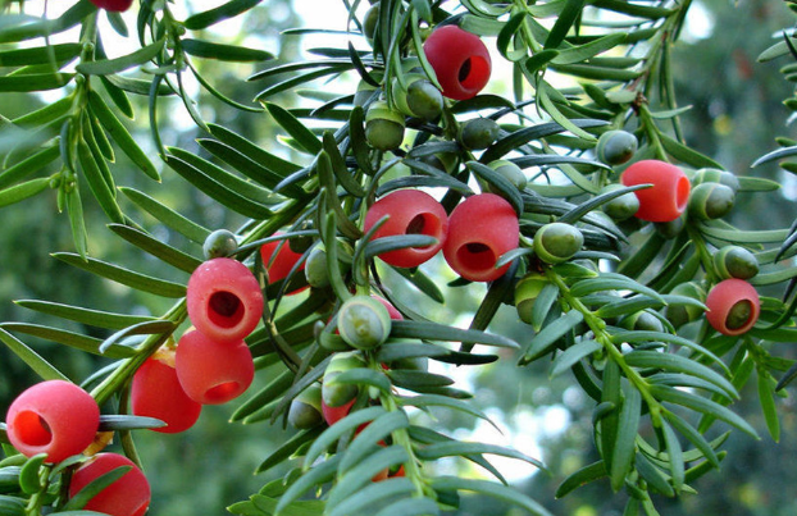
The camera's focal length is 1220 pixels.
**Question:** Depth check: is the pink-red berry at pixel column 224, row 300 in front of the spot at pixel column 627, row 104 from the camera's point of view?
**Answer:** yes

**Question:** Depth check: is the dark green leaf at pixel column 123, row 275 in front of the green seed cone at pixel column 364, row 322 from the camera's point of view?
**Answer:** no

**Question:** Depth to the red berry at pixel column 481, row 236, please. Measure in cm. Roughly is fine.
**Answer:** 15 cm

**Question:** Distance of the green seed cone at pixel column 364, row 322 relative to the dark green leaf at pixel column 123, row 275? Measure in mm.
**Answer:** 45 mm

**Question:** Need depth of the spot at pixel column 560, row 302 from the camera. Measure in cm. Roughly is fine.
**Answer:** 15 cm

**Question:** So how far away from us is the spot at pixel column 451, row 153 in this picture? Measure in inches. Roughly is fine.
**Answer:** 6 in

